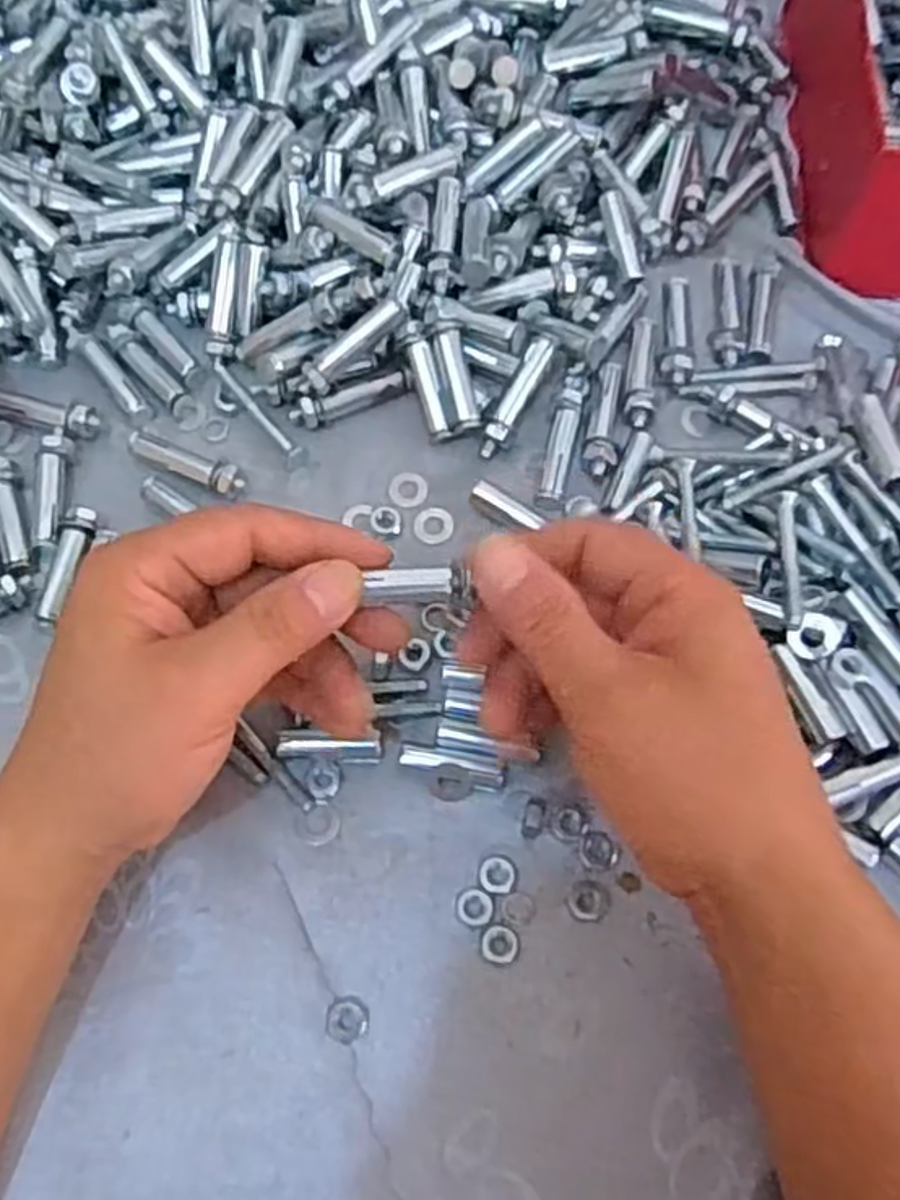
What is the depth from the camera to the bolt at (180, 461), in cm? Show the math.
Edge pixels: (128, 442), (244, 488)
Real span across the line of sight ≈ 5.3 cm
Span in pixels = √((244 - 128)² + (488 - 442)²) = 125 px
Focal length ≈ 980 px
Distance = focal length × real span / span in pixels = 980 × 5.3 / 125 = 41.6 cm
